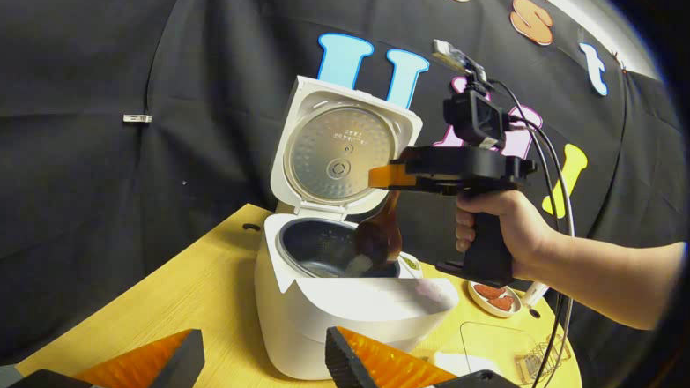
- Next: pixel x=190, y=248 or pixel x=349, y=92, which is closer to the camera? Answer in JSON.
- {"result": "pixel x=349, y=92"}
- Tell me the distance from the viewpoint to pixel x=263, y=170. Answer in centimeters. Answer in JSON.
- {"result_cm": 85.2}
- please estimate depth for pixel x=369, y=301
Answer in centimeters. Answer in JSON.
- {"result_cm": 27.6}
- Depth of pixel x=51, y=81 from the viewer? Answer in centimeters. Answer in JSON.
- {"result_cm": 33.1}
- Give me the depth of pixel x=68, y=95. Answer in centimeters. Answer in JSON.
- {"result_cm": 39.8}
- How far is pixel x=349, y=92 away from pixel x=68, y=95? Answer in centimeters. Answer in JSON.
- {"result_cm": 67.2}
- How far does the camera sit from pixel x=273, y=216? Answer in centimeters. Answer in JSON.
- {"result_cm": 47.0}
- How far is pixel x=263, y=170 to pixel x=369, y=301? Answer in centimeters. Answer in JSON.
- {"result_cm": 67.7}
